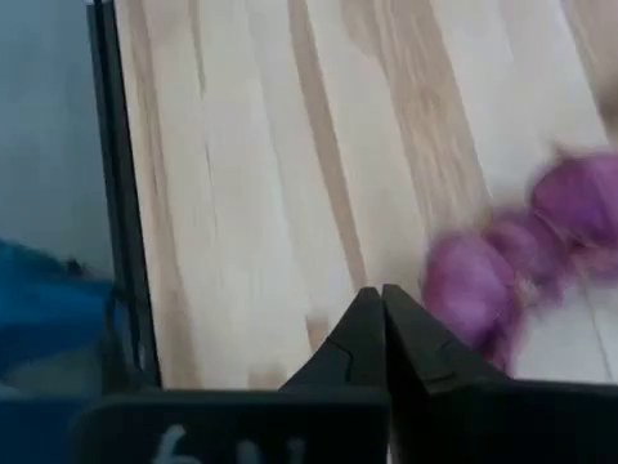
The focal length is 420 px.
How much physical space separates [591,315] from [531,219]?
0.09 metres

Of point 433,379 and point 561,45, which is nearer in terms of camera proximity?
point 433,379

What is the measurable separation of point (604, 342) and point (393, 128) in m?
0.19

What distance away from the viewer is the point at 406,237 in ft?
0.90

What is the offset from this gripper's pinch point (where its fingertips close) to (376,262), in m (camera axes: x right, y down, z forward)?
(0.028, 0.001, 0.164)

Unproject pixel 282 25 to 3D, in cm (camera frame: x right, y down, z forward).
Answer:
(-2.0, -15.6, 31.5)

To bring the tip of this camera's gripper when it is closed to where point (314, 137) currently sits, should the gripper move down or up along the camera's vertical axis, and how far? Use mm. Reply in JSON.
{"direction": "up", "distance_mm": 86}

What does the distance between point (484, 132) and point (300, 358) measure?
0.644 ft

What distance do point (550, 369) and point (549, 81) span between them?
19.3 cm

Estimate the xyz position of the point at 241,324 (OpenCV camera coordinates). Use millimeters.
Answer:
(-44, 60, 275)

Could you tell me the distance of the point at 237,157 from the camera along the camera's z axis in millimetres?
298

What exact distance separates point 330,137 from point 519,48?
14.9 centimetres

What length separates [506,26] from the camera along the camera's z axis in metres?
0.29

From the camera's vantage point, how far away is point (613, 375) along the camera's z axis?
243 mm

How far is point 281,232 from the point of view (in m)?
0.28

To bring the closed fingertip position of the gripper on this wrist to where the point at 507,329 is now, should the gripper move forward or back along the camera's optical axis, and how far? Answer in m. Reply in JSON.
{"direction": "forward", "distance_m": 0.096}

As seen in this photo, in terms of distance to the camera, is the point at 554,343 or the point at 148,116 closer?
the point at 554,343

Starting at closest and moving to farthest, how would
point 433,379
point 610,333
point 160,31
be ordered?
point 433,379 → point 610,333 → point 160,31

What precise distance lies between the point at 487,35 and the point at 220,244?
0.24 meters

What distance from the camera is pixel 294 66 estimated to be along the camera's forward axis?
30.7 cm

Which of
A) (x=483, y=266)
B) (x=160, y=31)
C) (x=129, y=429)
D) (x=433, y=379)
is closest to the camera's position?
(x=129, y=429)

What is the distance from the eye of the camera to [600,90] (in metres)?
0.28

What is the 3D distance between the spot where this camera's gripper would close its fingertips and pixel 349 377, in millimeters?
48

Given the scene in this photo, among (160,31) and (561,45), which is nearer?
(561,45)

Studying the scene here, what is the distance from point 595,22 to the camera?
28.4cm

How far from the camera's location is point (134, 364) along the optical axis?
0.889 ft

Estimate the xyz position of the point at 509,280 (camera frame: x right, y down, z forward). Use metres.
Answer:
(0.102, 0.024, 0.206)
